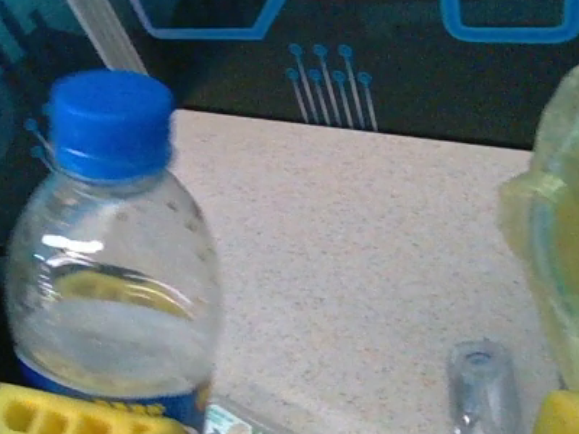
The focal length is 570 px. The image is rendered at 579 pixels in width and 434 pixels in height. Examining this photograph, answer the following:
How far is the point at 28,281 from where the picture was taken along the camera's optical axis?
0.159 meters

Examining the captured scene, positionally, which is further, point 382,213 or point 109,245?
point 382,213

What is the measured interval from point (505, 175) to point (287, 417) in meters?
0.366

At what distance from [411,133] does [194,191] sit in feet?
1.018

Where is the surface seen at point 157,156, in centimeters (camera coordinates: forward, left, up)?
(14.2, 3.4, 1.5)

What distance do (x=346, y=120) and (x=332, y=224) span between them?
0.185m

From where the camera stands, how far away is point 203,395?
19.3 cm

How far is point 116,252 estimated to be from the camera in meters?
0.151

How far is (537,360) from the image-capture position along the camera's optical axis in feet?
1.694

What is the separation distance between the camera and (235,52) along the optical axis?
2.660ft

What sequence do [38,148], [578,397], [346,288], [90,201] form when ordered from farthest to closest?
1. [38,148]
2. [346,288]
3. [90,201]
4. [578,397]

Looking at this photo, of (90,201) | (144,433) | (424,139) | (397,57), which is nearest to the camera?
(90,201)

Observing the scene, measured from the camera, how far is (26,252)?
0.157 metres

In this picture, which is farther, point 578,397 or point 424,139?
point 424,139

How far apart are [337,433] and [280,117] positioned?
49.5 centimetres

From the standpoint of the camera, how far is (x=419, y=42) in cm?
65.2

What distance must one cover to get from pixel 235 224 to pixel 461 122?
0.308 m

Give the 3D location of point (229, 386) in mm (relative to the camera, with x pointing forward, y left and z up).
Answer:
(582, 63, -175)

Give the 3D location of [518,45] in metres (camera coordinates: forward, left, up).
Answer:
(0.598, -0.234, 0.177)

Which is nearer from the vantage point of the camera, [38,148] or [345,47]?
[345,47]

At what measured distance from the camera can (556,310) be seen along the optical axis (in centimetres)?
24.0

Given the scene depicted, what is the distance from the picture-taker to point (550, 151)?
292 mm

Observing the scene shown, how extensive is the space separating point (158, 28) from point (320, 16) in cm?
29.3
